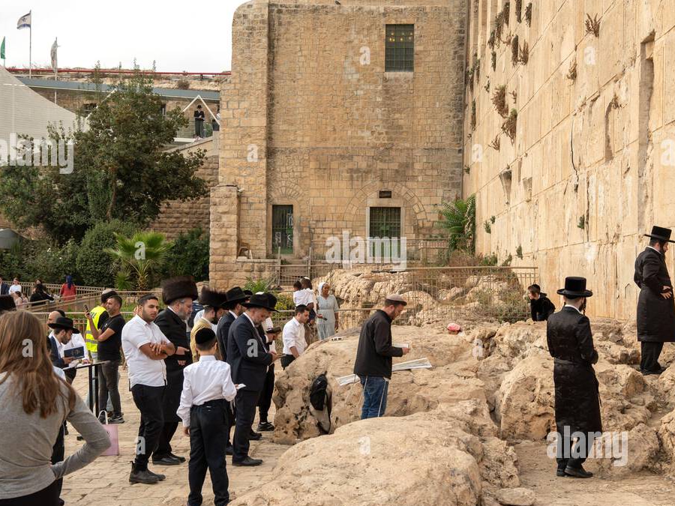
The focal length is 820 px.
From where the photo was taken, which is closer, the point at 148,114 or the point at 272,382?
the point at 272,382

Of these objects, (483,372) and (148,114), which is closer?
(483,372)

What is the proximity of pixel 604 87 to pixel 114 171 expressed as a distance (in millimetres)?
23526

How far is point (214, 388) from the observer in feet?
22.2

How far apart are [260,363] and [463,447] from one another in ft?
9.57

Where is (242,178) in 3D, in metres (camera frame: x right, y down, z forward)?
(-3.38, -2.67, 29.54)

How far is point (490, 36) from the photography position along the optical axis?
2390 centimetres

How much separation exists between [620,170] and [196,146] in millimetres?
27387

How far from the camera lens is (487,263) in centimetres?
2191

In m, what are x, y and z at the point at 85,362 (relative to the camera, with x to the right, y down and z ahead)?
(-3.22, 1.40, 10.55)

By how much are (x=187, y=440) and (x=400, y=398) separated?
2.88 meters

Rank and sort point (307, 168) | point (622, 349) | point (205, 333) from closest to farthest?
point (205, 333)
point (622, 349)
point (307, 168)

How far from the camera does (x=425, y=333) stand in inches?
439

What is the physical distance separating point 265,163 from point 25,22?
27.3m

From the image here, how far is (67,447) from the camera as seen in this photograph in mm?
9938

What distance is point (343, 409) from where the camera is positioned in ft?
30.5

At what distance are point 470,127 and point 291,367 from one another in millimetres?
19789

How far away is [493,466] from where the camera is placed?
6.95 meters

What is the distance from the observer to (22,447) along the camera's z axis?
365cm

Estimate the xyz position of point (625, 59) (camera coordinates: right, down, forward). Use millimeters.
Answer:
(4003, -2683, 11346)

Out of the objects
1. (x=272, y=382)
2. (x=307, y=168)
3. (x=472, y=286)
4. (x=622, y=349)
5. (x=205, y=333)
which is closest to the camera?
(x=205, y=333)

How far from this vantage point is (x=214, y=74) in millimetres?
54302

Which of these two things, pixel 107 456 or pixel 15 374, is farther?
pixel 107 456
